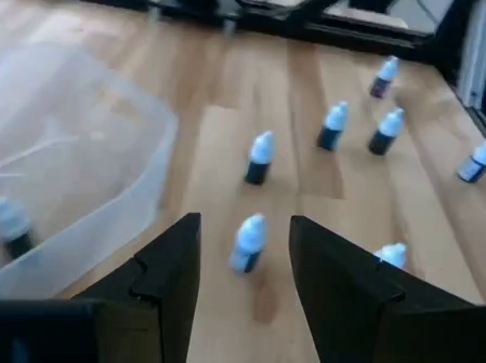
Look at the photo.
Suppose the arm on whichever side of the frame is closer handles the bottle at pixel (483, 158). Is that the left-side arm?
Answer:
no
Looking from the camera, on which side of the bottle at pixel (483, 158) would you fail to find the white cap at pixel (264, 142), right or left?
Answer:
right
